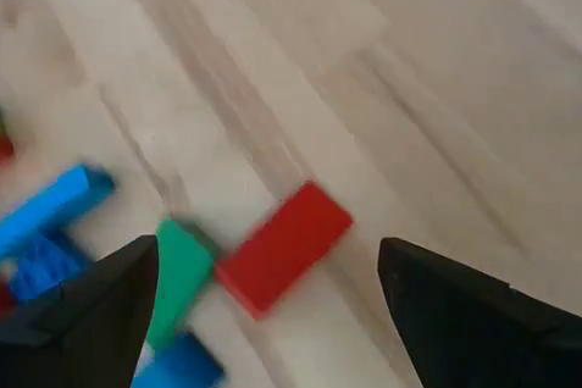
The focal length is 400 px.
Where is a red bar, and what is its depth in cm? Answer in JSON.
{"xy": [283, 247], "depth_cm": 17.0}
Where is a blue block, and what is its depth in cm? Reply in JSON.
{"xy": [177, 372], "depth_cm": 17.0}
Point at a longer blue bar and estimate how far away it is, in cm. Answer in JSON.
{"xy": [42, 215], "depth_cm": 19.3}
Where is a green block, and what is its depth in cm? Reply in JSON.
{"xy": [177, 278], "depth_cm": 17.6}
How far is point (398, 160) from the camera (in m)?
0.173
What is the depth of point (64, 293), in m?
0.071
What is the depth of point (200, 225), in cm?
19.5
